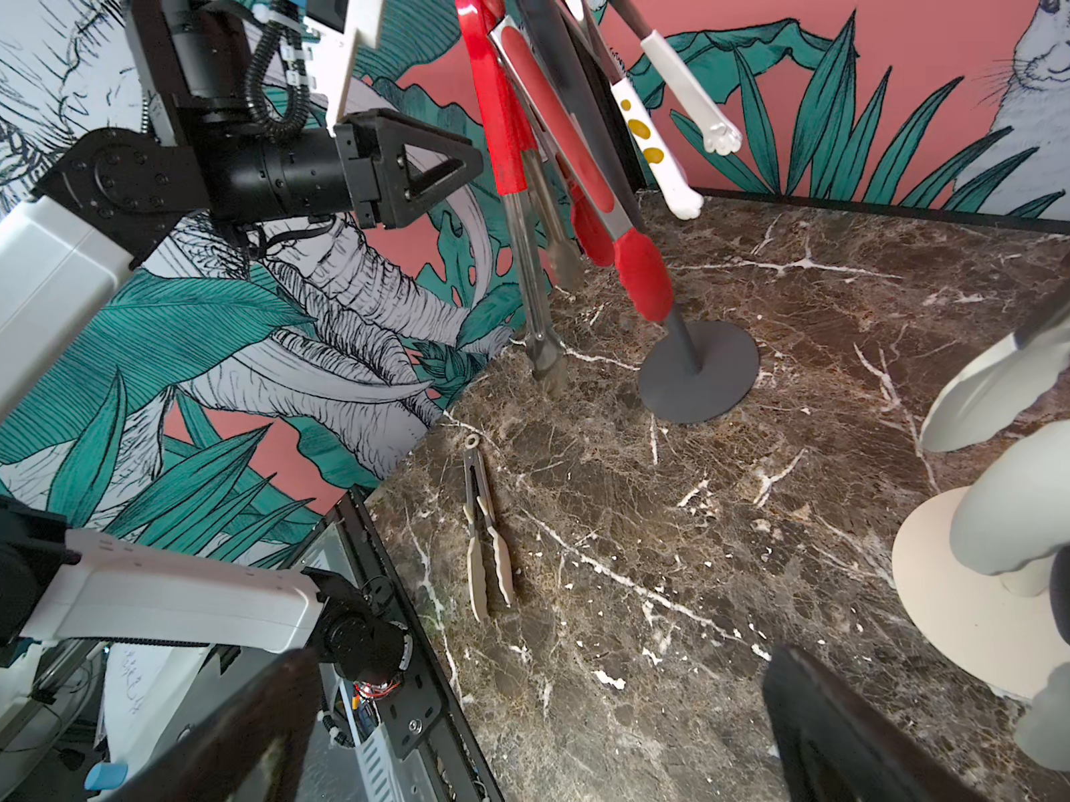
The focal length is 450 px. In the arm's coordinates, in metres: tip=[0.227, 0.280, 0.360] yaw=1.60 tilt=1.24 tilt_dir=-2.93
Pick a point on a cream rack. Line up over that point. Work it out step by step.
Cream rack: pixel (961, 590)
Where the gripper would land: (762, 791)
Offset right in the image ≈ 0.169 m
Offset up in the image ≈ 0.103 m
Image right, in the arm's axes = (cos(yaw), sin(yaw)) = (cos(1.60), sin(1.60)) = (-0.029, 1.000)
Image up, in the arm's axes = (-sin(yaw), cos(yaw)) = (-1.000, -0.029)
Move = offset right * image right + offset up * image up = 0.169 * (-0.029, 1.000) + 0.103 * (-1.000, -0.029) = (-0.108, 0.166) m
New position = tip + move = (0.227, 0.280) + (-0.108, 0.166) = (0.119, 0.446) m
Length of the move = sqrt((-0.108)^2 + 0.166^2) = 0.198 m
Lined up to begin with (within 0.02 m)? 0.198 >= 0.02, so no
